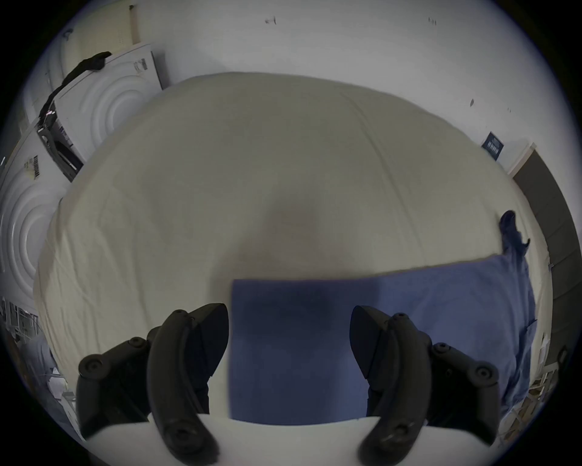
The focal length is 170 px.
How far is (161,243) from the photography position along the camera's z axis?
14.4 centimetres

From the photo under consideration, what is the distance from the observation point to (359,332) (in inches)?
3.39

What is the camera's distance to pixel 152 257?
13.7 centimetres

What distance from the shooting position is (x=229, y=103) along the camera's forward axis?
29.4cm

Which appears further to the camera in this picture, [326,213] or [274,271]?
[326,213]

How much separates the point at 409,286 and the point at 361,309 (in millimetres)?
81

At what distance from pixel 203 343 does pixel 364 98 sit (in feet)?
1.938

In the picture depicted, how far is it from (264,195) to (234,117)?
20.6cm

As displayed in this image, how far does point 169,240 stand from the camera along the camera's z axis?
5.76 inches

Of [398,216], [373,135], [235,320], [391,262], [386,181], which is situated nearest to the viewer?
[235,320]

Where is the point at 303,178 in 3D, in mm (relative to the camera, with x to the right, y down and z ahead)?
(14, -62, 186)

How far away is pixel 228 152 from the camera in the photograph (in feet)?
0.675

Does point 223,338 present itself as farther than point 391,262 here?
No

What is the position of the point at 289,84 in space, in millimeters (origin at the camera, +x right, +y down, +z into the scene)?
(-5, -436, 380)

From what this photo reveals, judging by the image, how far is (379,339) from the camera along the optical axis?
6.5cm

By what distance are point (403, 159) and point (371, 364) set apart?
28.2 centimetres

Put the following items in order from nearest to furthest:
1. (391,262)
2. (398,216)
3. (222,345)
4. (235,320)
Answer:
(222,345)
(235,320)
(391,262)
(398,216)

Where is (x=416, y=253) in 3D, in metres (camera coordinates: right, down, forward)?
(0.130, 0.021, 0.149)

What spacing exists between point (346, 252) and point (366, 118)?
1.016 feet

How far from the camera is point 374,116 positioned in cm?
29.9

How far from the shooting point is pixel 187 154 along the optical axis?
20.7cm

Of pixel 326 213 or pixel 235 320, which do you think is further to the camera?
pixel 326 213

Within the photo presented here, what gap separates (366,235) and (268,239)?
9.3 cm
